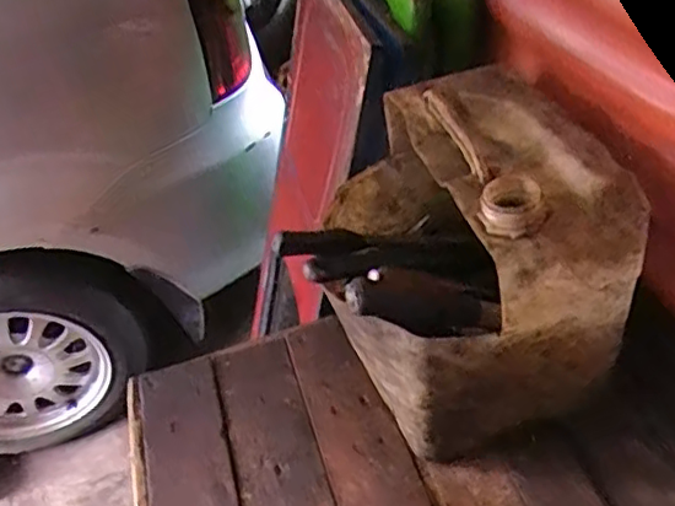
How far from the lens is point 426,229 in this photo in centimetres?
84.2

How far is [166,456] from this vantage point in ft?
2.711

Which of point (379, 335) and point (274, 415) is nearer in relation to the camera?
point (379, 335)

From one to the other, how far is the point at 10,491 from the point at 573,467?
141.3 centimetres

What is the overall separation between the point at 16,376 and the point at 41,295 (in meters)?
0.256

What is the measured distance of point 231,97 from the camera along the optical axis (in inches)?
57.90

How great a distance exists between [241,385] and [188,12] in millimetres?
880

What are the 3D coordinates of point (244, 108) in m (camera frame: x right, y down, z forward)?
(-0.195, -0.303, 1.493)

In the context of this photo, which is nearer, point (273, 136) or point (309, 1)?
point (309, 1)

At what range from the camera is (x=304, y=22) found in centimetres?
107.7

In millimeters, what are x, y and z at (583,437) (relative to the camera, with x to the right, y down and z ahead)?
(262, 197, 757)

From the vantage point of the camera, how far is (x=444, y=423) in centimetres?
73.7

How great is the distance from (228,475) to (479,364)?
1.038 feet

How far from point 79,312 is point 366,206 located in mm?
894

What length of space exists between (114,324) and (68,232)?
257 mm

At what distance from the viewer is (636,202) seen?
614 millimetres

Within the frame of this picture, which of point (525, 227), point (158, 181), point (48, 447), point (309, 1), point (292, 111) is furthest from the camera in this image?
point (48, 447)

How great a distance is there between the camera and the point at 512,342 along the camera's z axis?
656mm

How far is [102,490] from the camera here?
1.652 metres

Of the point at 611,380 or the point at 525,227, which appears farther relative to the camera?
the point at 611,380

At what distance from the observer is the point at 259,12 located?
2721 millimetres

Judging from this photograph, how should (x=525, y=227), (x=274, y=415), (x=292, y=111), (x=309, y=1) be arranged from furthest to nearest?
(x=292, y=111), (x=309, y=1), (x=274, y=415), (x=525, y=227)

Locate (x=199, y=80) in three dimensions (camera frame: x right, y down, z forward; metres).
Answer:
(-0.287, -0.359, 1.479)
